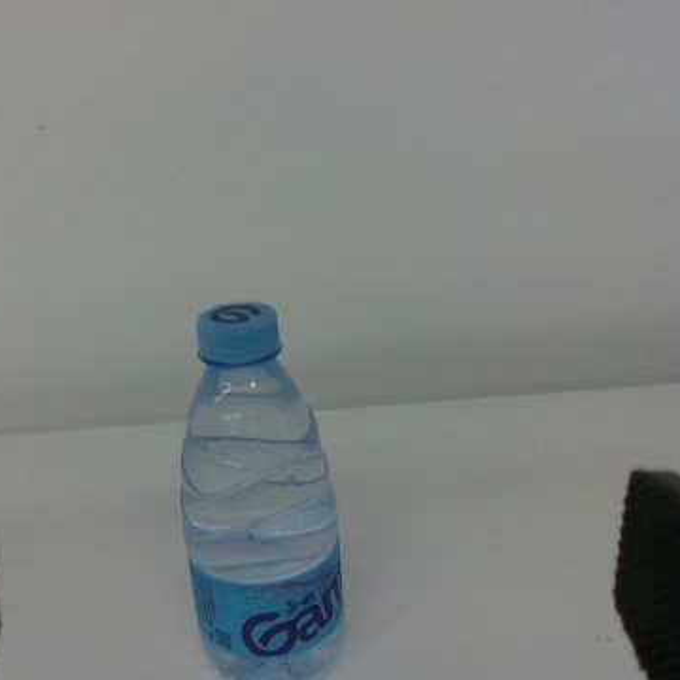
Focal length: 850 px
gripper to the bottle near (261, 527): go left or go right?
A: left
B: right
A
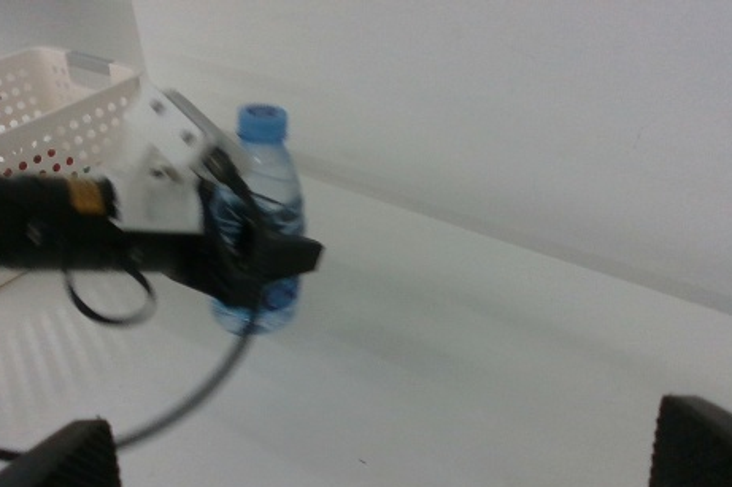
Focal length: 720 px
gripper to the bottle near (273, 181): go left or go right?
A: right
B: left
B
